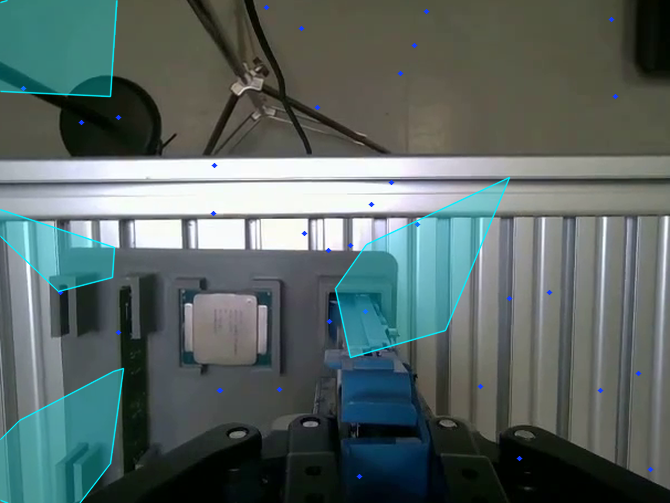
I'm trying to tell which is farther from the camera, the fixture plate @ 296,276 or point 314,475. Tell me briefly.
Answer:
The fixture plate @ 296,276 lies farther out.
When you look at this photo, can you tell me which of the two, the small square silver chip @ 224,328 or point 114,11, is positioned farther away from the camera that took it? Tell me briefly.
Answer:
The farther one is point 114,11.
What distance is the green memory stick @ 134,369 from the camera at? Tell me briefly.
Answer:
Approximately 25.5 cm.
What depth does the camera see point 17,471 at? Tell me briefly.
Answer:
Close to 26.8 cm.
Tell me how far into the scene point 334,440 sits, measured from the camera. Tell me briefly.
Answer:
11.0 cm.
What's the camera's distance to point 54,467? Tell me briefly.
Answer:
It's 24.7 cm away.
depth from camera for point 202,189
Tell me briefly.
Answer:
Close to 27.1 cm.
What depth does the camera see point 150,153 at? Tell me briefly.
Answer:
That's 99.8 cm.
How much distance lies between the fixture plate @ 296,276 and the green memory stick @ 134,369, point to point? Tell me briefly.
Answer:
It comes to 11.1 cm.
